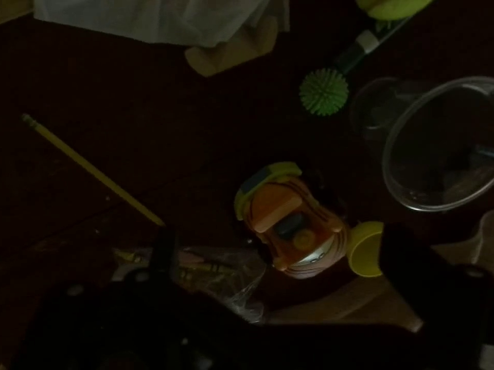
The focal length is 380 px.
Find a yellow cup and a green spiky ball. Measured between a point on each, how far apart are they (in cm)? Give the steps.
Yellow cup: pixel (364, 248), depth ≈ 38.3 cm
Green spiky ball: pixel (324, 92), depth ≈ 31.1 cm
Difference in the image plane ≈ 15.4 cm
Depth difference = 38.3 − 31.1 = 7.2 cm
Straight-line distance = √(difference in the image plane² + depth difference²) = √(15.4² + 7.2²) = 17.0 cm
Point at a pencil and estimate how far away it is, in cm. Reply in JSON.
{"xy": [94, 172], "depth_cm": 34.9}
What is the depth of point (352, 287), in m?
0.438
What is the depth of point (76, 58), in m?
0.305
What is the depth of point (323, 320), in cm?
44.0
